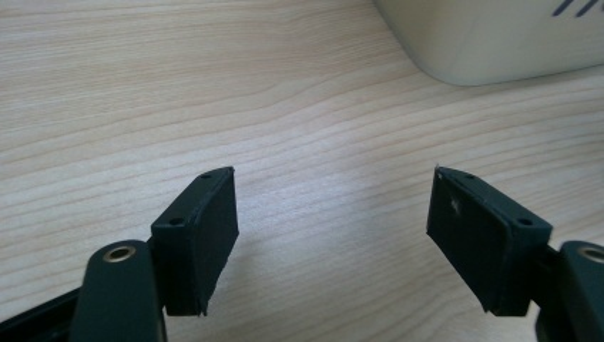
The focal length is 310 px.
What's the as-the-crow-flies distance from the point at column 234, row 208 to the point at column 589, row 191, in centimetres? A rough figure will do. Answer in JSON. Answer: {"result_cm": 15}
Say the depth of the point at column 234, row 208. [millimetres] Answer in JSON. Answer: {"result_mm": 97}
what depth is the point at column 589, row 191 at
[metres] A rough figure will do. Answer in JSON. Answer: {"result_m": 0.13}
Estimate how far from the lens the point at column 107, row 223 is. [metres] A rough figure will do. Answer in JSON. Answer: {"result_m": 0.12}
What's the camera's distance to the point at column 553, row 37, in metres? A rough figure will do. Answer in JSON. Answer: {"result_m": 0.14}
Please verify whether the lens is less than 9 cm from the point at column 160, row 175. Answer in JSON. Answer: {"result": false}
